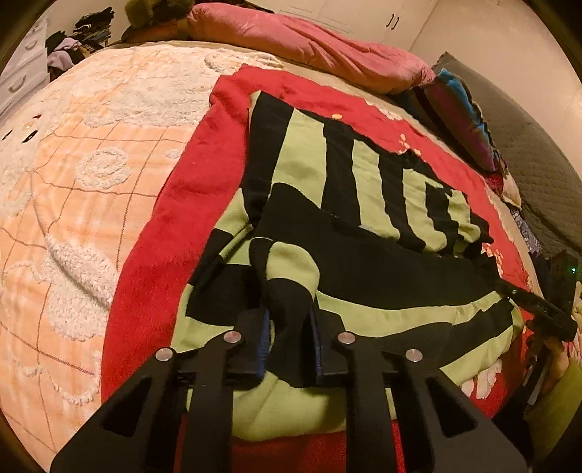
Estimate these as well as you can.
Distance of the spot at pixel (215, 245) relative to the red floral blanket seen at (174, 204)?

Approximately 5.5 cm

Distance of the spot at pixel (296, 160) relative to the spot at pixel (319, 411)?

Approximately 17.4 cm

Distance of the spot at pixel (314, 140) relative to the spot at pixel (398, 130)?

Approximately 34.0 cm

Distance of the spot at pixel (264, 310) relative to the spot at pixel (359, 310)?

Approximately 6.9 cm

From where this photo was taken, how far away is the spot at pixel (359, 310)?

Approximately 13.4 cm

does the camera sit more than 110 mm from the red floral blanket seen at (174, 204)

Yes

